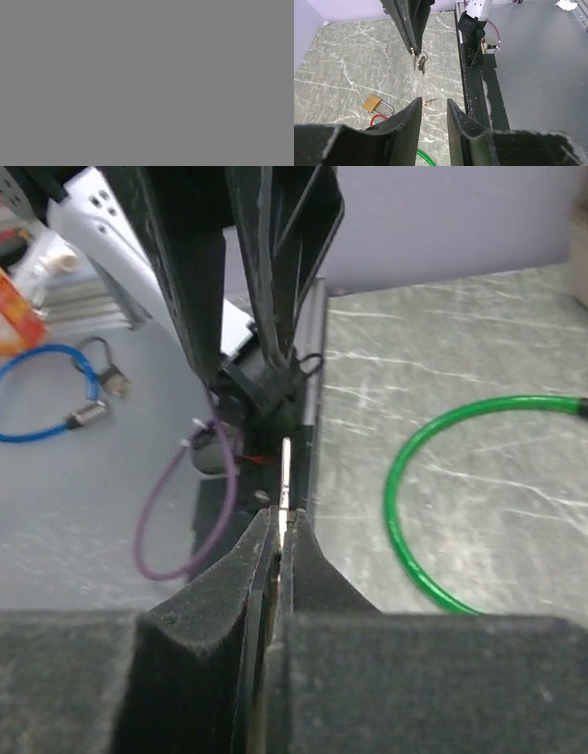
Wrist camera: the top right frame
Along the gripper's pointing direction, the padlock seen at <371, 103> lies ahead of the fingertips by 19cm.
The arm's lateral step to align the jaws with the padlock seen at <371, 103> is 24cm to the left.
